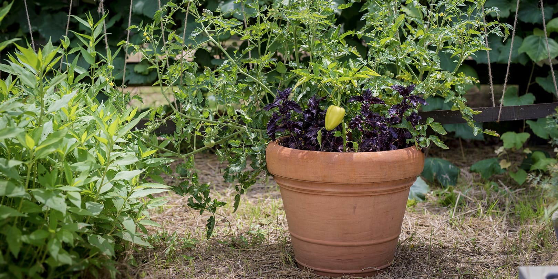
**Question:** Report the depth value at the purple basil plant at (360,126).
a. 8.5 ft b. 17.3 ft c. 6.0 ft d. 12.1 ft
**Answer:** c.

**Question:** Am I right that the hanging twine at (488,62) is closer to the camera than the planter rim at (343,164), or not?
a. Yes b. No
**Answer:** b.

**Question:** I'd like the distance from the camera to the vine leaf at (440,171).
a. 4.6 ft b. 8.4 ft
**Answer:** b.

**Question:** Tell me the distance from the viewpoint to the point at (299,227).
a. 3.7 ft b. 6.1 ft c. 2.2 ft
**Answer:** b.

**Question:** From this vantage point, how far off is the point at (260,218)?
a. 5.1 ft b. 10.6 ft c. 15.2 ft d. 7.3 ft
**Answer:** d.

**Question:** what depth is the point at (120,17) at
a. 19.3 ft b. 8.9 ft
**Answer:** b.

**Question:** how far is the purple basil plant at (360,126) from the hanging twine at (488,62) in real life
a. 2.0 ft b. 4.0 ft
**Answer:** a.

